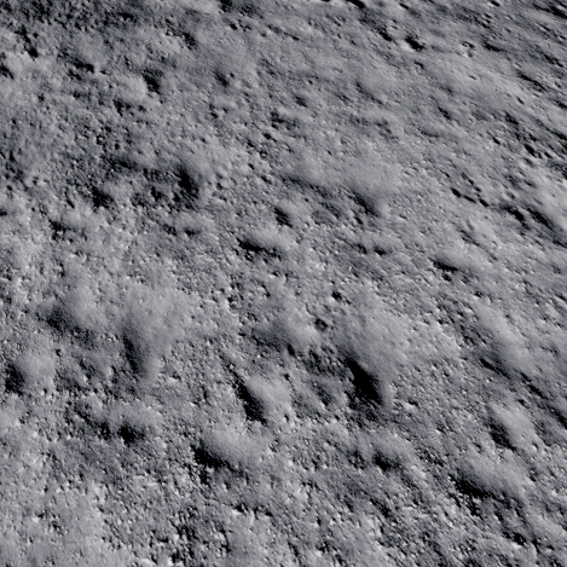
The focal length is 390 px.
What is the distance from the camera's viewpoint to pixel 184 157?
9497 mm

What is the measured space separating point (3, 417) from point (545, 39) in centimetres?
1769

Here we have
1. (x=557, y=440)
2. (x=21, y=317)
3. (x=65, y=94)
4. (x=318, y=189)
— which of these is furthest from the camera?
(x=65, y=94)

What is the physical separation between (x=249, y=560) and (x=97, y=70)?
12453mm

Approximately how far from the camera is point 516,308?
24.7 ft

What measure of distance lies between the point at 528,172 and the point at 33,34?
1487 centimetres

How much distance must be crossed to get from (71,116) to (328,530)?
11.0m

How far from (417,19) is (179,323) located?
12836mm

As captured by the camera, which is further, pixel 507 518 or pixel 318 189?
pixel 318 189

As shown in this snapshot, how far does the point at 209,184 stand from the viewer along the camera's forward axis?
358 inches

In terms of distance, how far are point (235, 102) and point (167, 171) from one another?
2.98m

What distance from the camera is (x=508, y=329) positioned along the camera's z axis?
733 cm

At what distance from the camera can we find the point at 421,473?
20.0 feet

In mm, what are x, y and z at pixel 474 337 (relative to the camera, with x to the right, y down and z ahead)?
(3638, 1032, 7245)

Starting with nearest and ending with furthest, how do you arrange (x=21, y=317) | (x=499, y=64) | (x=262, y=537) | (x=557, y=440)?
1. (x=262, y=537)
2. (x=557, y=440)
3. (x=21, y=317)
4. (x=499, y=64)

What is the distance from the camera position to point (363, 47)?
469 inches

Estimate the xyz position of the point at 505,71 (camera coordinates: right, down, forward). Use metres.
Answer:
(6.77, -6.42, 11.39)

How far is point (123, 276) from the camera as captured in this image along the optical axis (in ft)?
25.8

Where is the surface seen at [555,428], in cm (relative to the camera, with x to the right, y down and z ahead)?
(460, 245, 642)

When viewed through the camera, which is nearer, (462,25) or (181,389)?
(181,389)

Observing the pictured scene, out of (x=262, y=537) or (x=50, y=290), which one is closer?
(x=262, y=537)

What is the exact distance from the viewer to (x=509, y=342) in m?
7.20

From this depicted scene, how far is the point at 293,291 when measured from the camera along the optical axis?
7.71 m
